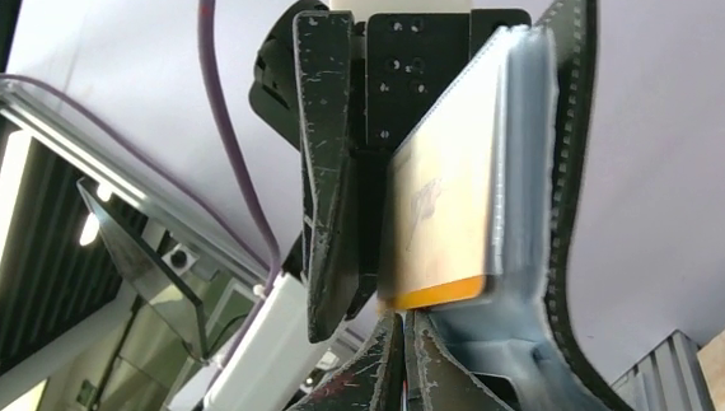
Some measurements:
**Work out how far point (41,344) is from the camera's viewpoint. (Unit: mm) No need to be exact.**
4275

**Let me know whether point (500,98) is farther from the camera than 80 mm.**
Yes.

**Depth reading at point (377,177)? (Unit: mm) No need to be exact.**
214

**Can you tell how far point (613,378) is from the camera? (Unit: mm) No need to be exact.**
679

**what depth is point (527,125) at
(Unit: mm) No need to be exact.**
107

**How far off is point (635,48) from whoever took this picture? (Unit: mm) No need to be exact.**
540

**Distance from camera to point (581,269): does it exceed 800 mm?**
No.

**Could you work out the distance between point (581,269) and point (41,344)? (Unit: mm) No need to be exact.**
4593

